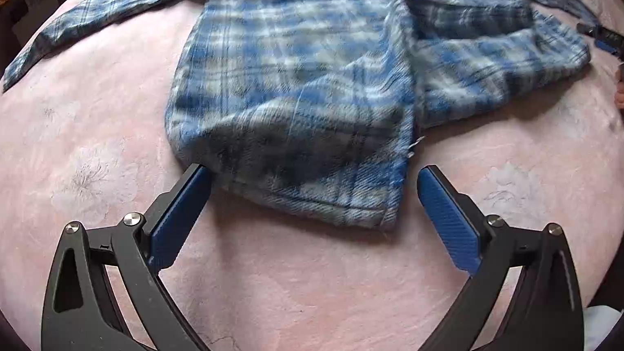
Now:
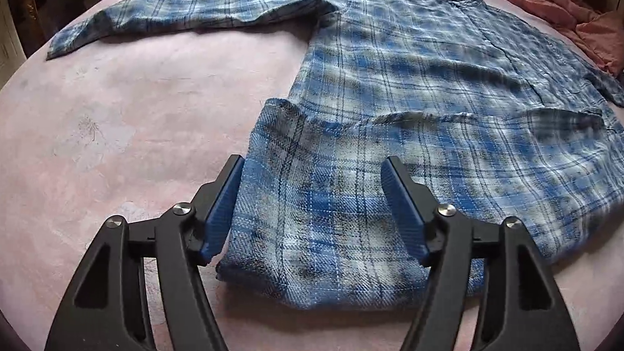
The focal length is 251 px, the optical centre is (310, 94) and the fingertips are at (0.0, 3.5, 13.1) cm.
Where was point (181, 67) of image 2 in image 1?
[107, 50]
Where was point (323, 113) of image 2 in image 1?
[213, 41]
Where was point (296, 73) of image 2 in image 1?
[192, 25]
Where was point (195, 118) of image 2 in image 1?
[119, 77]
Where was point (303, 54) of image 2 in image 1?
[199, 12]
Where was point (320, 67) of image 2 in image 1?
[211, 15]
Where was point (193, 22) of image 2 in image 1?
[112, 16]
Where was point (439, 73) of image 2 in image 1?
out of view
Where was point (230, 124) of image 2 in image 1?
[142, 73]
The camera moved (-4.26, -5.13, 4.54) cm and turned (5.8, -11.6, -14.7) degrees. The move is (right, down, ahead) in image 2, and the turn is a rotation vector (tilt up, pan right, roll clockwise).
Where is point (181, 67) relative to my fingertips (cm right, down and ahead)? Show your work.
In image 1: (107, 50)
Lens distortion: too large to triangulate
Depth ≈ 20.7 cm
Right of the camera ≈ -11.8 cm
Down from the camera ≈ -2.5 cm
From the fingertips = (right, down, depth) − fingertips = (-11.8, -2.5, 20.7) − (0.0, 3.5, 13.1) = (-11.8, -6.0, 7.6) cm
Is that point where the fingertips would close? no
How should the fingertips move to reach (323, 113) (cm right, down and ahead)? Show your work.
In image 1: (213, 41)
Lens distortion: too large to triangulate
Depth ≈ 16.9 cm
Right of the camera = (x − centre x) × depth / focal length = (323 − 310) × 16.9 / 251 = 0.9 cm
Down from the camera = (y − centre y) × depth / focal length = (113 − 94) × 16.9 / 251 = 1.3 cm
From the fingertips = (right, down, depth) − fingertips = (0.9, 1.3, 16.9) − (0.0, 3.5, 13.1) = (0.9, -2.2, 3.8) cm
Is that point where the fingertips would close? no
